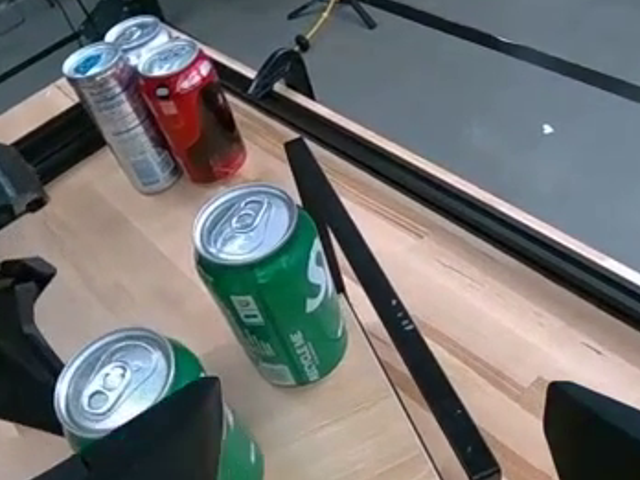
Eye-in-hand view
fingertip distance (the green can near (263,271)) - 191 millimetres
